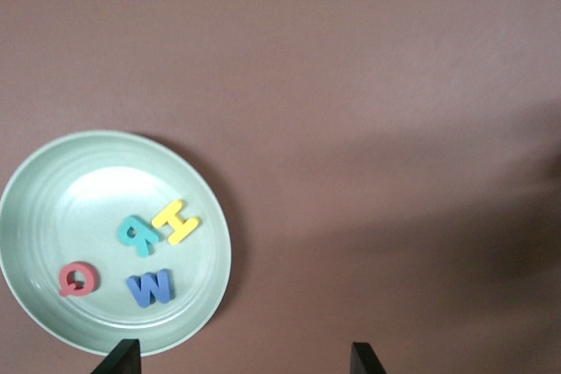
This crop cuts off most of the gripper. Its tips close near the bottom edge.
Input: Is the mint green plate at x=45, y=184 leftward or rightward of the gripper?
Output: left
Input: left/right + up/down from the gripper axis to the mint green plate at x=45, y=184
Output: 181 mm left, 84 mm up
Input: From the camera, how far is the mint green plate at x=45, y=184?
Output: approximately 303 mm
